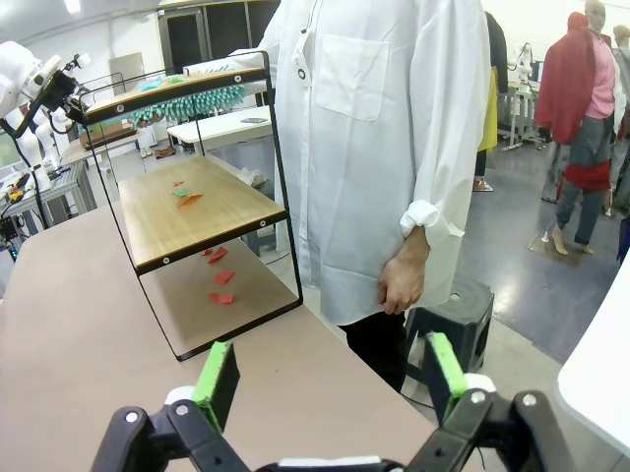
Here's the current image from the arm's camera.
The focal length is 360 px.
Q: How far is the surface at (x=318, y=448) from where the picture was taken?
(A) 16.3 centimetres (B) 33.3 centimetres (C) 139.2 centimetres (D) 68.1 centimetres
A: B
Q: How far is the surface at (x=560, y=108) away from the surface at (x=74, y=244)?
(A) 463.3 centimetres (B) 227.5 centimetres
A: B
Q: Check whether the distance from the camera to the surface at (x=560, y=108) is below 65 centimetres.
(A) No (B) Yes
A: A
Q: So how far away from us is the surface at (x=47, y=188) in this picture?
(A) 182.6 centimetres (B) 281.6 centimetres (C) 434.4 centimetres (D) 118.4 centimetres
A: A
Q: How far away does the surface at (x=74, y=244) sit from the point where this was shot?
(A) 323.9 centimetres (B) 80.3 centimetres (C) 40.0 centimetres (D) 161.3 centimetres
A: B
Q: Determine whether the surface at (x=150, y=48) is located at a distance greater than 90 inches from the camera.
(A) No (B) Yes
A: B
